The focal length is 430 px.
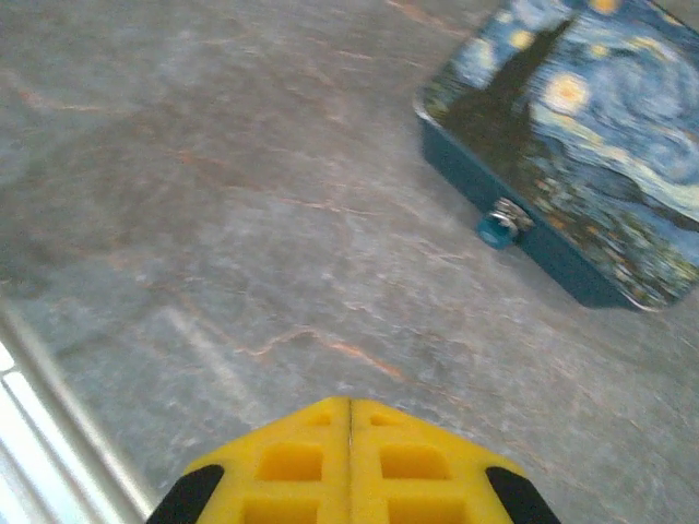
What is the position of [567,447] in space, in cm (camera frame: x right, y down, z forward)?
(13.9, 12.3, 27.5)

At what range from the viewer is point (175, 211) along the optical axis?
0.335 meters

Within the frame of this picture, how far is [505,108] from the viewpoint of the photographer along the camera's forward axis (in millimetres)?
233

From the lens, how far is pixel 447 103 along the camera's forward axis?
238 millimetres

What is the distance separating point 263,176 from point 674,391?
317 millimetres

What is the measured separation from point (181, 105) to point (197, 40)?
0.186ft

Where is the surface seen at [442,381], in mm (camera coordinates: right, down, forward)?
(61, 84, 291)

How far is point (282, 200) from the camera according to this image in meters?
0.324

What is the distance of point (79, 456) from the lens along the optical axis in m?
0.320

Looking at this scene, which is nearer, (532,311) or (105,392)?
(532,311)

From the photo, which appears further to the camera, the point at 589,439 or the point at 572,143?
the point at 589,439

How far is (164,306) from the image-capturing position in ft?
1.072

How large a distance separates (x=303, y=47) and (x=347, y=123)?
0.075 metres

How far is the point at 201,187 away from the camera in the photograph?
334 millimetres

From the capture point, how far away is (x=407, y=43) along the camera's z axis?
324 mm

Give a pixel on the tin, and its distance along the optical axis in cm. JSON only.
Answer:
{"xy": [579, 142], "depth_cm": 22.5}

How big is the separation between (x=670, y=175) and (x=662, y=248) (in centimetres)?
3.8

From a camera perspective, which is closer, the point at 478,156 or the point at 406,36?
the point at 478,156
